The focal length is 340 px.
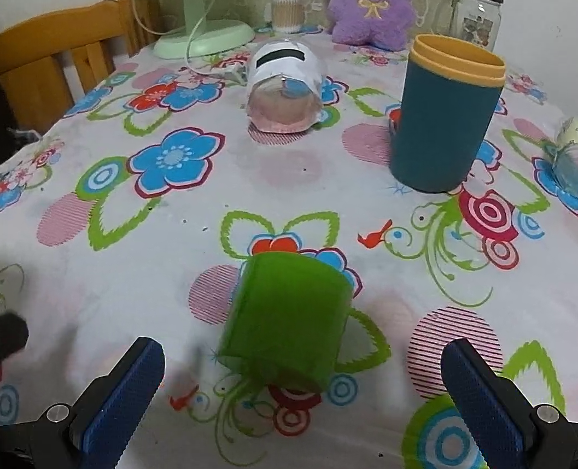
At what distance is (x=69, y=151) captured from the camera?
294 mm

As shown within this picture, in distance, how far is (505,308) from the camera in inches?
6.73

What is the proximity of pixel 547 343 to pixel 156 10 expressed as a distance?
2.472 feet

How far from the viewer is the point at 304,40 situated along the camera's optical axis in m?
0.481

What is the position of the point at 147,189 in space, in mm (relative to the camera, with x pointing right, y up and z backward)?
(-110, 36, -245)

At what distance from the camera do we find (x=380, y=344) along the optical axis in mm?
163

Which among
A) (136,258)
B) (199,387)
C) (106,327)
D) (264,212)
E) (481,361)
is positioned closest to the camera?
(481,361)

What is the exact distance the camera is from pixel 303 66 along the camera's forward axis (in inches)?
9.75

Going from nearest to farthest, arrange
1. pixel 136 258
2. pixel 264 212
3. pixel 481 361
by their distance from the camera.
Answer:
pixel 481 361 → pixel 136 258 → pixel 264 212

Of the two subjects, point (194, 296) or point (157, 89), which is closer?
point (194, 296)

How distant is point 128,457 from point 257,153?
0.764 feet

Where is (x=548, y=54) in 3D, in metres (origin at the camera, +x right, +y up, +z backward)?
(0.522, 0.377, -0.459)

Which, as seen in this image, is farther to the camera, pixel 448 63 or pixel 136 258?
pixel 136 258

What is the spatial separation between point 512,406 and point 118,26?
2.514 feet

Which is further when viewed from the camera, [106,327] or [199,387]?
[106,327]

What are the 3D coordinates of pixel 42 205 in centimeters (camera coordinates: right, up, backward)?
(-22.1, 2.8, -24.2)

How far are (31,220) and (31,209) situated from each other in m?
0.016

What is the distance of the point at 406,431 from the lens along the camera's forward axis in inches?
5.18

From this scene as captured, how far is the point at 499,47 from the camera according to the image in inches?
19.20

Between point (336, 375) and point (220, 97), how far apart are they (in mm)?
305

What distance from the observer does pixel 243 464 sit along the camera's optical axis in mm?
124

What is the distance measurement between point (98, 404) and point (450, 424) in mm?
151

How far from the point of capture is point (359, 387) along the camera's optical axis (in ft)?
0.486
